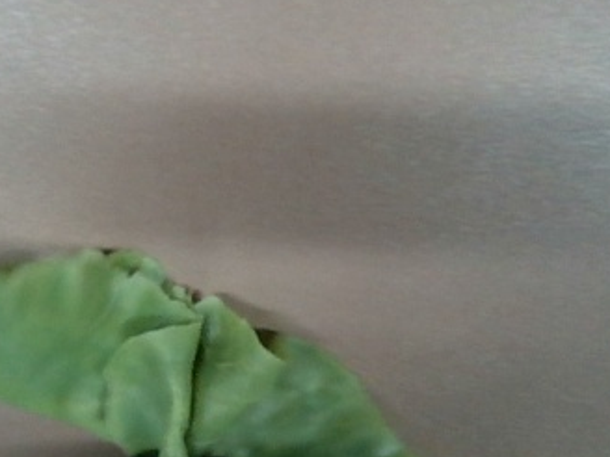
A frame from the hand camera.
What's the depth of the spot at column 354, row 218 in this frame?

0.155 meters

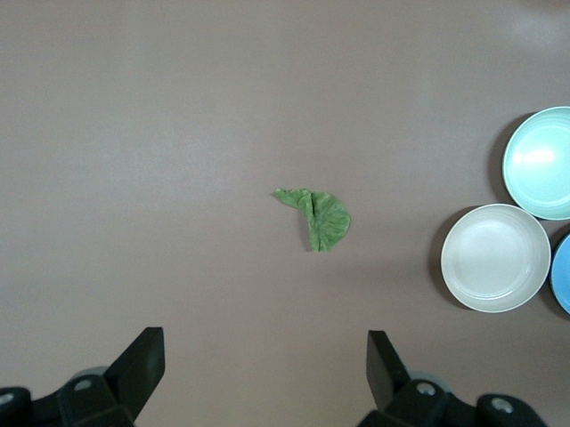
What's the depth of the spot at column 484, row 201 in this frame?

0.629 meters

